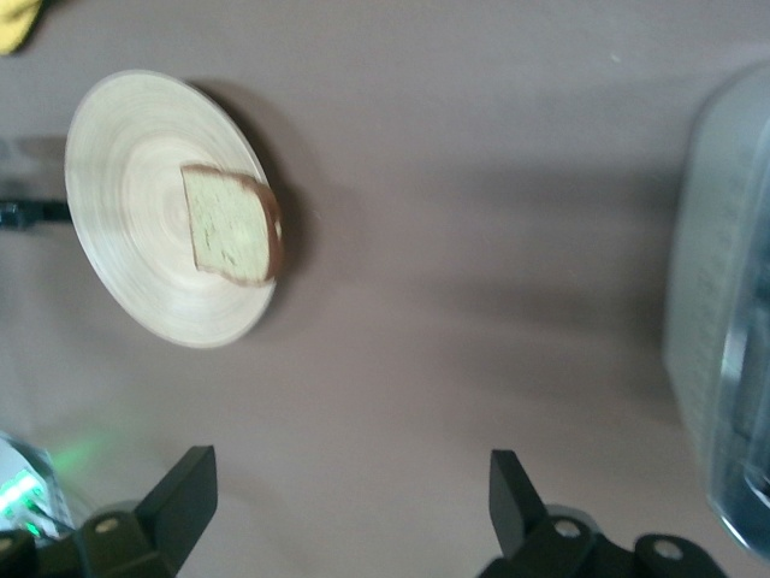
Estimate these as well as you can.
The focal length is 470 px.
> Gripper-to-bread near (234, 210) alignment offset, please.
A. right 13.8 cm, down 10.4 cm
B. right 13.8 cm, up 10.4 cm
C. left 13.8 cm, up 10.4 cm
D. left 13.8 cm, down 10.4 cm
C. left 13.8 cm, up 10.4 cm
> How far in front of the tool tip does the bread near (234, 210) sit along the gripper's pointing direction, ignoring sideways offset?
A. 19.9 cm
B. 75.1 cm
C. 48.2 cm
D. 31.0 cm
D. 31.0 cm
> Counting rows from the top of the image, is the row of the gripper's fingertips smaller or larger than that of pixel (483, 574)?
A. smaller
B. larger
A. smaller
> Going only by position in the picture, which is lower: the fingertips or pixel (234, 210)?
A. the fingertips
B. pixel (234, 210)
A. the fingertips
